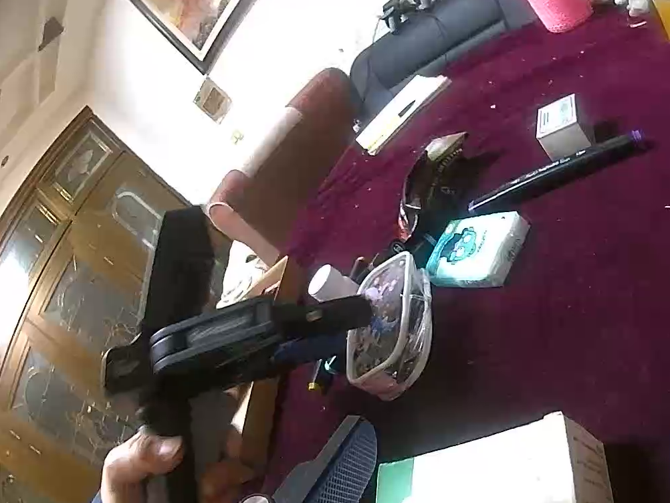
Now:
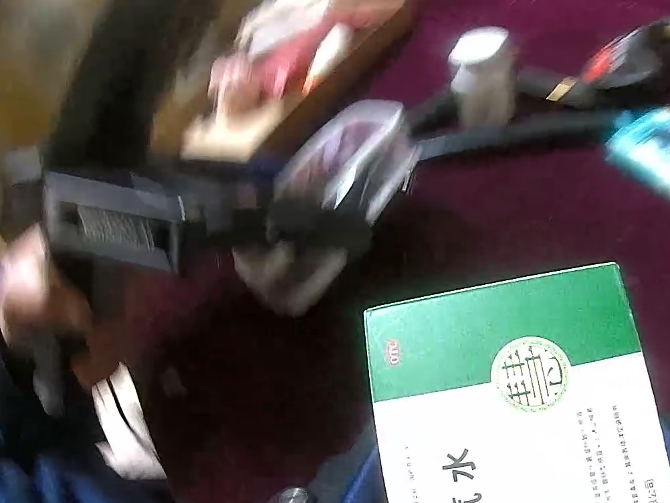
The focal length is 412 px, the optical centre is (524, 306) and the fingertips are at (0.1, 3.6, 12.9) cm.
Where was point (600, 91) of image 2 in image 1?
[405, 244]
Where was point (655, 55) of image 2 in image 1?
[433, 184]
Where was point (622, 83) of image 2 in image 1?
[413, 228]
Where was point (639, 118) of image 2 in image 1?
[439, 241]
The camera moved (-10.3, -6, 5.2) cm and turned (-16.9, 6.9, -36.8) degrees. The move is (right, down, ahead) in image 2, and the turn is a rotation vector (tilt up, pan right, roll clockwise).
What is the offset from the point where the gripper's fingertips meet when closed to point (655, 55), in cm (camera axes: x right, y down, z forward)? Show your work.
Same point in image 1: (433, 184)
Lens distortion: too large to triangulate
Depth by eye ~ 24.5 cm
Right of the camera ~ 9.5 cm
Down from the camera ~ -18.1 cm
Offset = (right, down, depth) - fingertips = (9.5, -18.1, 24.5) - (0.1, 3.6, 12.9) = (9.4, -21.7, 11.6) cm
Between the fingers? no
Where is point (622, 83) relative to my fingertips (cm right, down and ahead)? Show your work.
Same point in image 1: (413, 228)
Lens distortion: too large to triangulate
Depth by eye ~ 23.3 cm
Right of the camera ~ 6.3 cm
Down from the camera ~ -14.5 cm
Offset = (right, down, depth) - fingertips = (6.3, -14.5, 23.3) - (0.1, 3.6, 12.9) = (6.2, -18.1, 10.4) cm
Between the fingers? no
